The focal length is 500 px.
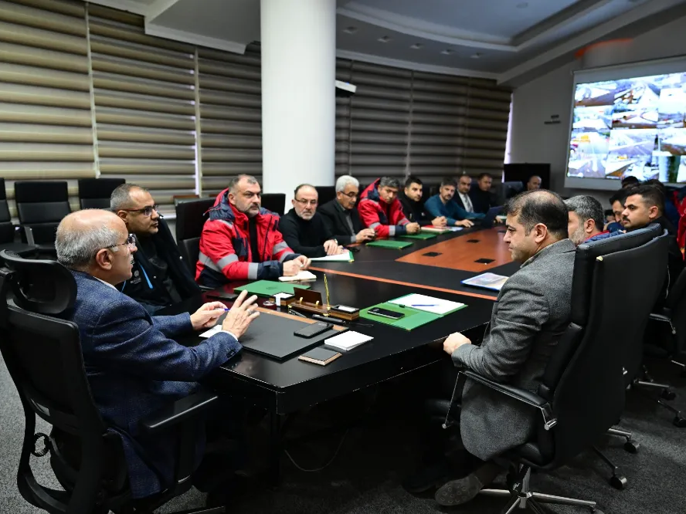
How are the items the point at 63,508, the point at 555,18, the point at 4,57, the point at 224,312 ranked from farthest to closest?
1. the point at 555,18
2. the point at 4,57
3. the point at 224,312
4. the point at 63,508

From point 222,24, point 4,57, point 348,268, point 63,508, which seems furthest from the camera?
point 222,24

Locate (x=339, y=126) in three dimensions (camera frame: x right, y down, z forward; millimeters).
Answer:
(-52, -2122, 8123)

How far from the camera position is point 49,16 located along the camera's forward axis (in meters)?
5.16

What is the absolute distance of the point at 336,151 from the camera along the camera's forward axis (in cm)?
820

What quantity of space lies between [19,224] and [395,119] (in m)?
5.82

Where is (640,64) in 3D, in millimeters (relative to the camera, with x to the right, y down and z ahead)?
(4758, -3079, 7855)

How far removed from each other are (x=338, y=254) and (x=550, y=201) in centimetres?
201

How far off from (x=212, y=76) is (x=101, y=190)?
2.14 m

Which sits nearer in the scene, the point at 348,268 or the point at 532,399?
the point at 532,399

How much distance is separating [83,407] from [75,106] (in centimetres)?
510

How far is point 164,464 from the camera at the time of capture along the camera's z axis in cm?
153

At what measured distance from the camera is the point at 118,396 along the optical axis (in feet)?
4.88

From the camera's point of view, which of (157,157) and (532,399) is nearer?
(532,399)

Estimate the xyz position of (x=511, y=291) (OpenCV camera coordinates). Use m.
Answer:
(0.55, 0.11, 1.63)

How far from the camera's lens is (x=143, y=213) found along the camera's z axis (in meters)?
2.75

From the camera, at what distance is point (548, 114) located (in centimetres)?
995

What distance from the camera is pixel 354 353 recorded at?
175cm

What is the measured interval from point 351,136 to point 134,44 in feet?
11.7

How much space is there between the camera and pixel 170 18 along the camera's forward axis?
5.69 meters

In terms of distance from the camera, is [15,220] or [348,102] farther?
[348,102]

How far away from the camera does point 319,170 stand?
539 centimetres

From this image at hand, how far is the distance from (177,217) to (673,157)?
767cm
